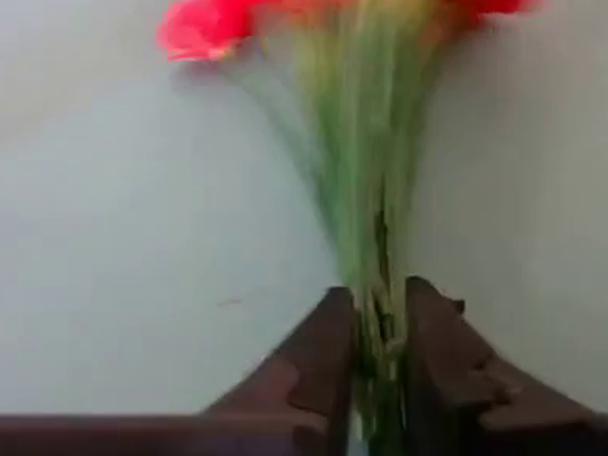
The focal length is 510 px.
camera proximity the surface at (586,278) vs the surface at (314,199): the surface at (586,278)
farther one between the surface at (221,183) and the surface at (268,302): the surface at (221,183)
Euclidean distance the surface at (282,372) to the surface at (221,183): 7.8 centimetres
nearest pick (the surface at (282,372), the surface at (16,156)): the surface at (282,372)
the surface at (5,128) camera depth: 16.8 centimetres
